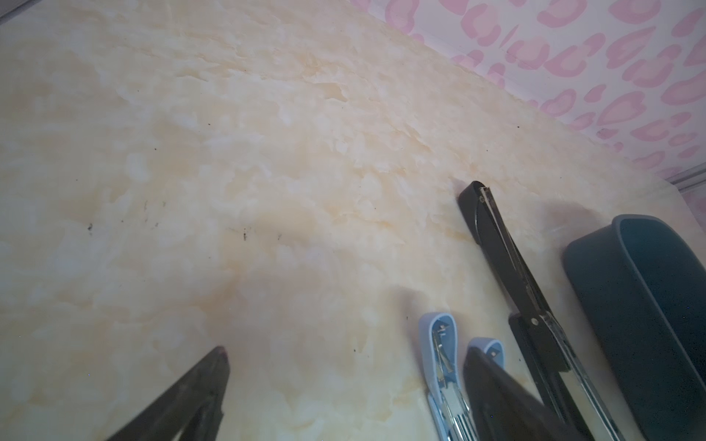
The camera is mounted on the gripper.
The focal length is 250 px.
point (331, 239) further than 0.4 metres from cam

no

What's the depth of point (185, 390) in this frame?

The depth at point (185, 390) is 0.072 metres.

Estimate depth: point (138, 81).

Point (138, 81) lies at roughly 0.219 metres from the camera.

Looking at this photo, what's the depth of point (145, 106)?

The distance between the lens and point (145, 106) is 0.211 metres.

What's the distance between point (331, 239) and point (232, 89)?

The distance separating point (331, 239) and point (232, 89) is roughly 0.178 metres.

What depth does the camera see point (232, 89) at?

From the lens, point (232, 89) is about 0.251 metres away.

